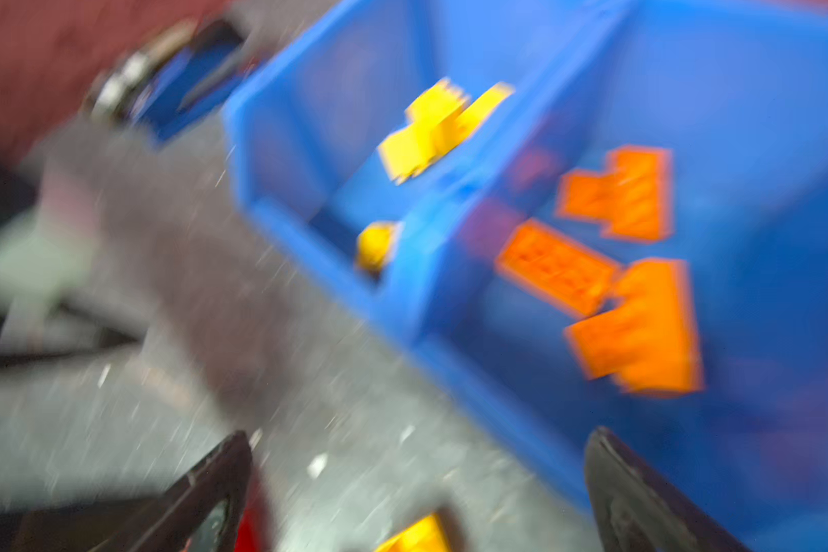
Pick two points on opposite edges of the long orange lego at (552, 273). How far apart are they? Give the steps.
Real size: about 4.1 cm
Edge pixels: (540, 297), (571, 239)
Apparent size = sqrt((571 - 540)^2 + (297 - 239)^2) = 66 px
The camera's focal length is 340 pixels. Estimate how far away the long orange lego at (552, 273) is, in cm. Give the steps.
Depth = focal length * real size / apparent size = 340 * 4.1 / 66 = 21.1 cm
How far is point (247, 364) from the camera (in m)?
0.254
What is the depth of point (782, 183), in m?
0.212
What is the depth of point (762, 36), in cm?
17.5
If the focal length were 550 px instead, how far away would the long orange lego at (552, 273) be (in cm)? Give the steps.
Depth = focal length * real size / apparent size = 550 * 4.1 / 66 = 34.2 cm
